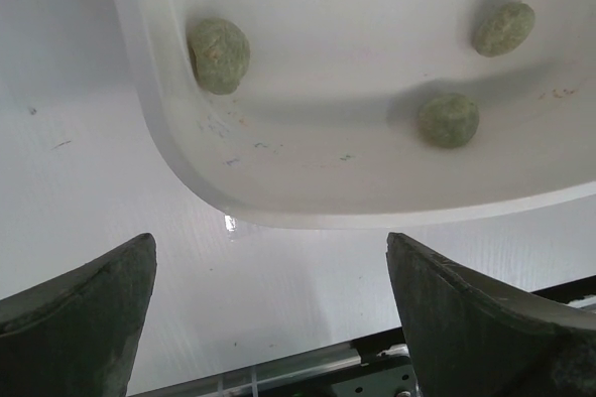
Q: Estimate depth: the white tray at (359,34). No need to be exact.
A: 22 centimetres.
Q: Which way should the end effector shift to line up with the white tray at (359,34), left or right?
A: Right.
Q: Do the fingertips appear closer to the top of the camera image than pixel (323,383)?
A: Yes.
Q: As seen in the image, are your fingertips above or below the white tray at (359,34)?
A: Below.
